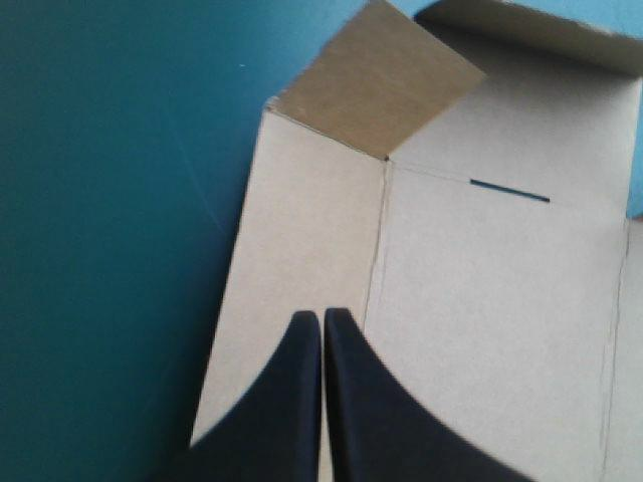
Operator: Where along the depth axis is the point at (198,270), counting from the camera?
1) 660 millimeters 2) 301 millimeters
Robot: 2) 301 millimeters
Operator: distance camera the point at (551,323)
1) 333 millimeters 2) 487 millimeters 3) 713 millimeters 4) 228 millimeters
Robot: 1) 333 millimeters
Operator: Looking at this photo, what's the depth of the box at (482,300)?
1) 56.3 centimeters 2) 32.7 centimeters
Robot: 2) 32.7 centimeters
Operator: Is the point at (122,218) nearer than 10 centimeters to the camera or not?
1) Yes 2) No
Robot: 2) No
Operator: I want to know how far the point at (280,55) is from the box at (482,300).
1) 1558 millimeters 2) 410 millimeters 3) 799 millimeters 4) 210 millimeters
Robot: 4) 210 millimeters
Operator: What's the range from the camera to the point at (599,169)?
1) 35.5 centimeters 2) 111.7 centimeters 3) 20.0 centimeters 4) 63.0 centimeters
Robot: 1) 35.5 centimeters
